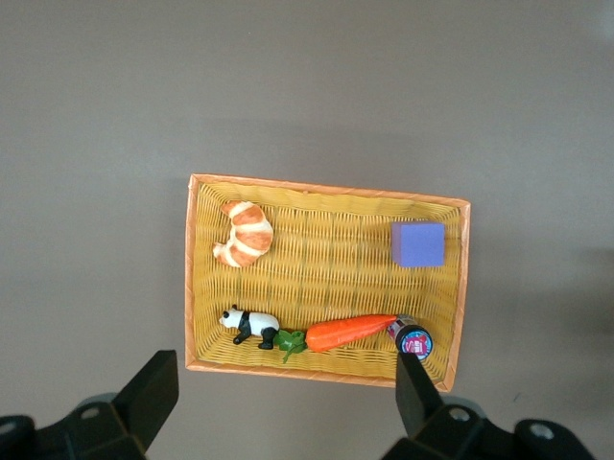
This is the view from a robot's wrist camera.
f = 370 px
1. To reach the croissant seen at <250, 240>, how far do I go left or right, up or down, forward or back, in centimeters? Answer in JSON. Use signs: + is right and up and forward.
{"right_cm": -7.4, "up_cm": 2.2, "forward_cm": 36.7}
2. Q: how far are the fingertips from the basket seen at <327, 268>, in centimeters? Answer in JSON.
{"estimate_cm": 42.2}
